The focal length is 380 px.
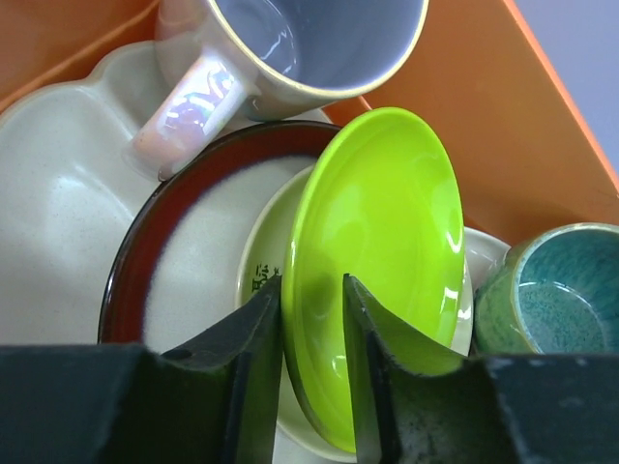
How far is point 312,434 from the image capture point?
6.44 inches

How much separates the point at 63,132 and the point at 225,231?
9.5 centimetres

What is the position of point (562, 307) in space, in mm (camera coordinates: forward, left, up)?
(254, -166, -47)

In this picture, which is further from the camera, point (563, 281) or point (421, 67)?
point (563, 281)

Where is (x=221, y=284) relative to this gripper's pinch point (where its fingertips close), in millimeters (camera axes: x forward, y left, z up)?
(17, 40, -3)

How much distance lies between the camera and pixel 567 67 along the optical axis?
0.932 ft

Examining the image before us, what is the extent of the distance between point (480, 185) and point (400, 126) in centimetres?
12.0

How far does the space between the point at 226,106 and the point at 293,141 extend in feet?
0.211

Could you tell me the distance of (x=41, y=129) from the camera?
17.6cm

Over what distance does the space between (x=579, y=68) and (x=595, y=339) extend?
0.650 feet

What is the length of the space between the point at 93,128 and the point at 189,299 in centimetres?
10.2

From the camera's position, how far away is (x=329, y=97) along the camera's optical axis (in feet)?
0.418

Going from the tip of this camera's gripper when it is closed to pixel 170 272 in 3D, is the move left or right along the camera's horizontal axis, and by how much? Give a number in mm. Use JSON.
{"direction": "left", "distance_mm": 60}

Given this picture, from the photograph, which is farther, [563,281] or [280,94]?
[563,281]

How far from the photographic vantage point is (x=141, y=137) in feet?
0.432

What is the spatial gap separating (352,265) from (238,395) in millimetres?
118

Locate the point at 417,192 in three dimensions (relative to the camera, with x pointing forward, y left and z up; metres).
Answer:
(0.195, -0.051, 0.023)

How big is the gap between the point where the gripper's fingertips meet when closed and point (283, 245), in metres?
0.028

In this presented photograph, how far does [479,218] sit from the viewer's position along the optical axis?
284 mm

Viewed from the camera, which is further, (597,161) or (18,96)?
(597,161)

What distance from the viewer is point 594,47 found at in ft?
0.867

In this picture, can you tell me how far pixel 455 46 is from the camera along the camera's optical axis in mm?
200

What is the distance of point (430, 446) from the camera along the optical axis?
0.046m

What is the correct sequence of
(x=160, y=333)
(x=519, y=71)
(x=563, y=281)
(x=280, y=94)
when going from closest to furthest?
(x=280, y=94) < (x=160, y=333) < (x=519, y=71) < (x=563, y=281)

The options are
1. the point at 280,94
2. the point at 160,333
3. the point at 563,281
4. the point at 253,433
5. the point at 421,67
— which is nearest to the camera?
the point at 253,433

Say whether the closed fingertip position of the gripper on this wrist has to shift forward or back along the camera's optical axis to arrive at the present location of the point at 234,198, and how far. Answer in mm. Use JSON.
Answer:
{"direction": "forward", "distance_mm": 26}

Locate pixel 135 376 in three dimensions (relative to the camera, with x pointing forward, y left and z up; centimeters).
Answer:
(3.4, 1.6, -1.3)
